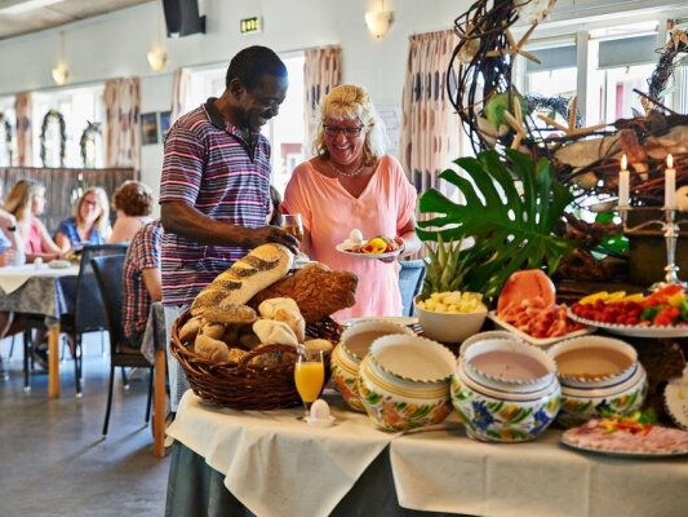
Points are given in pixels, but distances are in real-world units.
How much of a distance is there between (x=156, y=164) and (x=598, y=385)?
401 inches

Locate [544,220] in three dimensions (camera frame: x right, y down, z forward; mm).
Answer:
(453, -86, 2138)

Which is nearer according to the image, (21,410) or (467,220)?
(467,220)

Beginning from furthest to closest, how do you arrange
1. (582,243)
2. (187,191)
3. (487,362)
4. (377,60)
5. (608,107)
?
(377,60), (608,107), (187,191), (582,243), (487,362)

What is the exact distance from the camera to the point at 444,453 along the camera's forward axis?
166 cm

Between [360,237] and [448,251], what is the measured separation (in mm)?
1006

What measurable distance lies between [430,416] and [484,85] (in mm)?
914

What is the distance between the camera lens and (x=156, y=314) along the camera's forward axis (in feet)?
15.6

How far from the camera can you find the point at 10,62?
13.9 m

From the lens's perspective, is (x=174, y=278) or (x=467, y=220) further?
(x=174, y=278)

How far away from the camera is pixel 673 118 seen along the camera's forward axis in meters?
2.06

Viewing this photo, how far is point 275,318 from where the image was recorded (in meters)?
2.02

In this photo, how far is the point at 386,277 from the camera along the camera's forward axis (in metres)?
3.34

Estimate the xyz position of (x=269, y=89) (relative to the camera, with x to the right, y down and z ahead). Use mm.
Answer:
(-217, -487, 2714)

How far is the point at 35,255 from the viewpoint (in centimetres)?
740

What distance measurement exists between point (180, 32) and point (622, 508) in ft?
31.9

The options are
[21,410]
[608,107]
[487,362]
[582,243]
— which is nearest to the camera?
[487,362]

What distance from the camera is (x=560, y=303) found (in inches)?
80.4

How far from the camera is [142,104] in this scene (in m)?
11.5

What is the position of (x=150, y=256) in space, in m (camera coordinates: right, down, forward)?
(-0.99, -0.01, 4.77)

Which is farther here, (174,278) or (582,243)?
(174,278)

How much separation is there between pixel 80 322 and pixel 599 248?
4478 millimetres

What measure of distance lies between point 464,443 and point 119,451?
3.47 m
